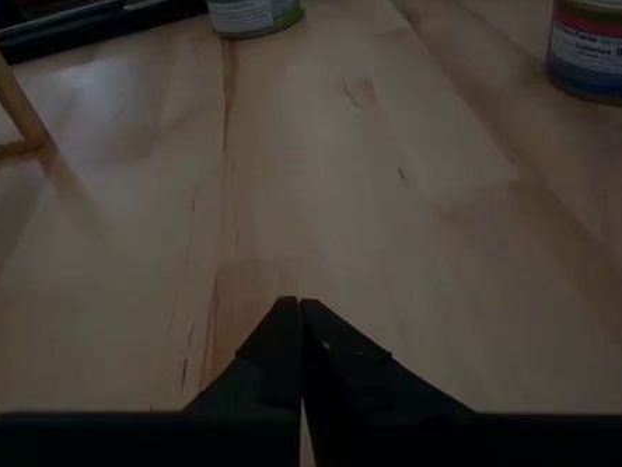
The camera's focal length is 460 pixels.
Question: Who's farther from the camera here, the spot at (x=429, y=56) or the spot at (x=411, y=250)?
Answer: The spot at (x=429, y=56).

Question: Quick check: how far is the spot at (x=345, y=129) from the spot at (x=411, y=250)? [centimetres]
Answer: 9.6 cm.

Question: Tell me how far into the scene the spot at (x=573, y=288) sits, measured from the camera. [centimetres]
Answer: 15.4 cm.

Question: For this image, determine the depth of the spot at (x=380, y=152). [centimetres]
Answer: 22.8 cm.

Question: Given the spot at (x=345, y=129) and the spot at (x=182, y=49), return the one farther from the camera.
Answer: The spot at (x=182, y=49).

